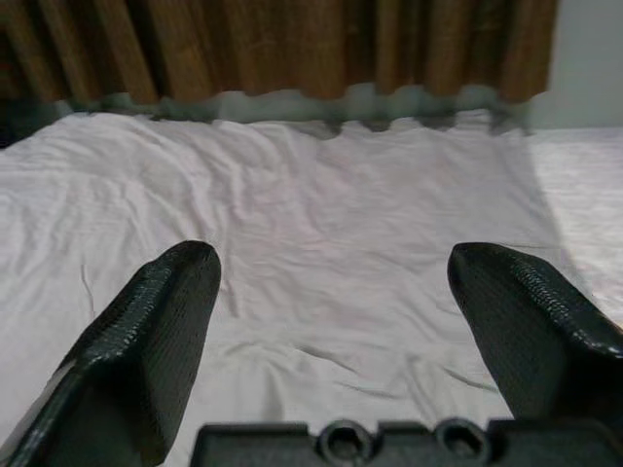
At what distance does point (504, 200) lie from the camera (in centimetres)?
66.3

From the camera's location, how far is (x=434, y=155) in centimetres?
82.3

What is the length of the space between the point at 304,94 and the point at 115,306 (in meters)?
0.91

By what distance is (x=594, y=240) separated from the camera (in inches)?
22.91

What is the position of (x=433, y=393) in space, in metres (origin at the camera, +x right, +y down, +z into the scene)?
(0.112, 0.151, 0.364)

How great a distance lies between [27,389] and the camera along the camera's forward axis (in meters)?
0.42

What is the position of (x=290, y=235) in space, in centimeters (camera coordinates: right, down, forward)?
(-3.6, 0.8, 63.8)

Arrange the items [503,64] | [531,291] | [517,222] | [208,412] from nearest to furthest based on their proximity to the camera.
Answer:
[531,291], [208,412], [517,222], [503,64]

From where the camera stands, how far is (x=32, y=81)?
1.04 m

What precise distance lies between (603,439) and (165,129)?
43.39 inches

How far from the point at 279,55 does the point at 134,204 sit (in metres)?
0.50

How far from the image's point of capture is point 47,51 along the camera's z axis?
101.6cm

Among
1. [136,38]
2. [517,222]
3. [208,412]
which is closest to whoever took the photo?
[208,412]

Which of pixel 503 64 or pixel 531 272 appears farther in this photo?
pixel 503 64

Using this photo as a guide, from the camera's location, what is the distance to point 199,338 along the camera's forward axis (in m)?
0.09

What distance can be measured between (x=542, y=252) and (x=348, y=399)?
37.0 cm

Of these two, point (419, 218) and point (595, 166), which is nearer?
point (419, 218)

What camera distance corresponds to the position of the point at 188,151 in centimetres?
90.9

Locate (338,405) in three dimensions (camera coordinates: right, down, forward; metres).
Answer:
(0.022, 0.155, 0.348)

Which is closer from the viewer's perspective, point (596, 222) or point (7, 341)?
point (7, 341)

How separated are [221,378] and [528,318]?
34.7cm

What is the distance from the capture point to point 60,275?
22.64 inches

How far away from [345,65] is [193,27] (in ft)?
1.26
